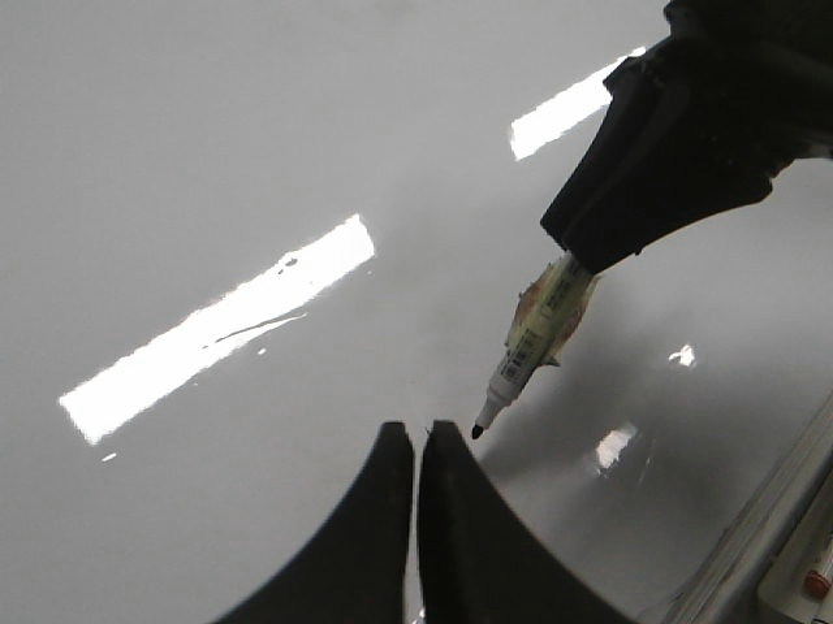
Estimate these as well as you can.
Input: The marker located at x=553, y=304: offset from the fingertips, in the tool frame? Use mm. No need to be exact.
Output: right 56 millimetres / down 24 millimetres / forward 138 millimetres
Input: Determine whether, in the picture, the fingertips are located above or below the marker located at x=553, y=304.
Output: below
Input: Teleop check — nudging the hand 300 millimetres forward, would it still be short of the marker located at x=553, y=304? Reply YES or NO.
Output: NO
